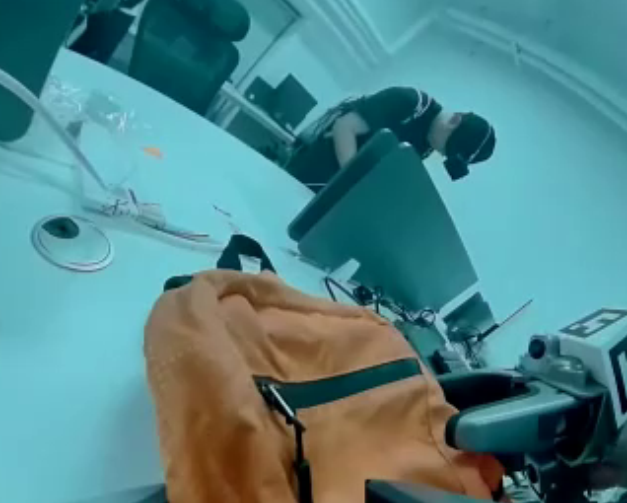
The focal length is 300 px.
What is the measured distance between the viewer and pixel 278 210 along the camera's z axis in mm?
653

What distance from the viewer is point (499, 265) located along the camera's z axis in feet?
6.784

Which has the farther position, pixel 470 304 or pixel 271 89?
pixel 271 89

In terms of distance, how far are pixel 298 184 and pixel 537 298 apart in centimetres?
185.7

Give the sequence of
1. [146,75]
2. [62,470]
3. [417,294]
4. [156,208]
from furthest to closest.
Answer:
1. [146,75]
2. [417,294]
3. [156,208]
4. [62,470]

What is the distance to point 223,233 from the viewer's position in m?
0.373

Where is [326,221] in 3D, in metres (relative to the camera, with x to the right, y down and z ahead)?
(0.020, -0.047, 0.486)

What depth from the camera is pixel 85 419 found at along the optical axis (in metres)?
0.111

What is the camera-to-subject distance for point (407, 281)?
0.763m

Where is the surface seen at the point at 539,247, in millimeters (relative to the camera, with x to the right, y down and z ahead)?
(1618, -114, 1955)

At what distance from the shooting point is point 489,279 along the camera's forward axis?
2078 millimetres

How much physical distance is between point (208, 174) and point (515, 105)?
2.828 m

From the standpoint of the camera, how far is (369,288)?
0.692 meters

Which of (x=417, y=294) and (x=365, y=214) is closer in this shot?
(x=365, y=214)

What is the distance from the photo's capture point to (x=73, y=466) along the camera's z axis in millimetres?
89

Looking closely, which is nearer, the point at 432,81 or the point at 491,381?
the point at 491,381

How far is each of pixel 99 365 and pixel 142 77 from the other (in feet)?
4.003

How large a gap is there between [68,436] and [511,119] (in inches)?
120.48

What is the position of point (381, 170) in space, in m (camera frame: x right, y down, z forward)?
(0.100, -0.122, 0.455)

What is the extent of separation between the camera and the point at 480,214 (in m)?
2.247

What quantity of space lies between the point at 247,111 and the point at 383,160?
2.619 m

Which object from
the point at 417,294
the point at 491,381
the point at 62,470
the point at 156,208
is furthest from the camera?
the point at 417,294

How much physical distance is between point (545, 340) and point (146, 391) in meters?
0.311
